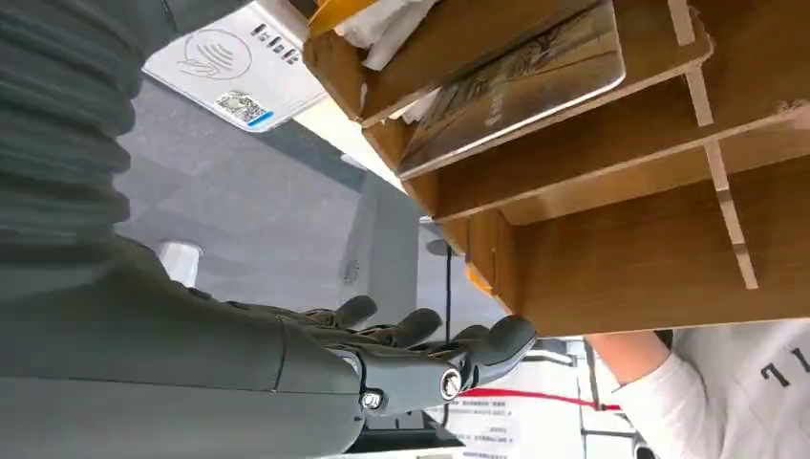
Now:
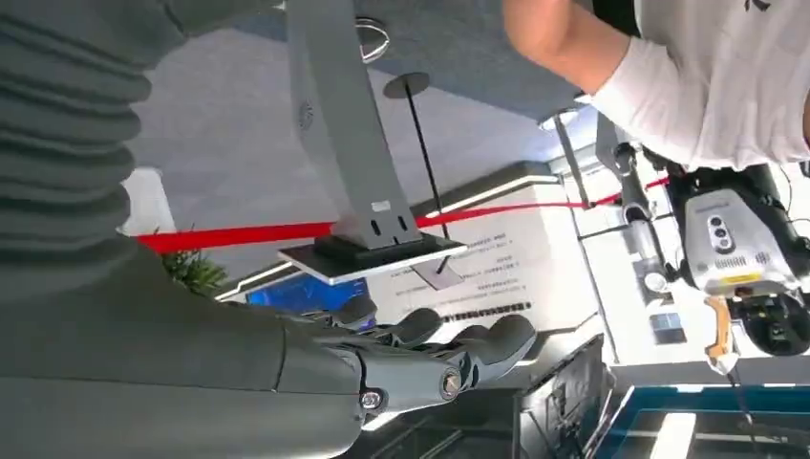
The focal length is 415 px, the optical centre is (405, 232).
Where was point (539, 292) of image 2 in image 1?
out of view
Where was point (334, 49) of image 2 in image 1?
[396, 223]
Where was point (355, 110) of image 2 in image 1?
[398, 281]
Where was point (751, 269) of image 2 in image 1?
out of view
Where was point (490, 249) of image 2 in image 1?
[486, 413]
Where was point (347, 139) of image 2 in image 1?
[382, 307]
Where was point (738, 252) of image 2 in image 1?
out of view
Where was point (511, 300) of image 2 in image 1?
out of view
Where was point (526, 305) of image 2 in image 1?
out of view
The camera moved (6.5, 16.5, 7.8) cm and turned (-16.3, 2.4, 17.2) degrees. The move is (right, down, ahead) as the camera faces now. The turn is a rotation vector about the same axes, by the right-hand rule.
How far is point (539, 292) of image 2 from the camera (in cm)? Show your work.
Same point in image 1: out of view, so can't triangulate
Depth ≈ 519.6 cm
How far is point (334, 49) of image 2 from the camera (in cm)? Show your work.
Same point in image 1: (396, 223)
Lens distortion: small
Corrected for the turn = (396, 223) rotated by (16.3, -2.4, -17.2) degrees = (357, 109)
Parallax in y = 109 − 49 = 60 px
Pixels from centre = 109 − 232 = -123 px
Depth = (focal length × move down − pixels from centre × move ahead) / parallax = (415 × 16.5 − (-123) × 7.8) / 60 = (6847.5 − (-959.4)) / 60 = 7806.9 / 60 = 130.1 cm
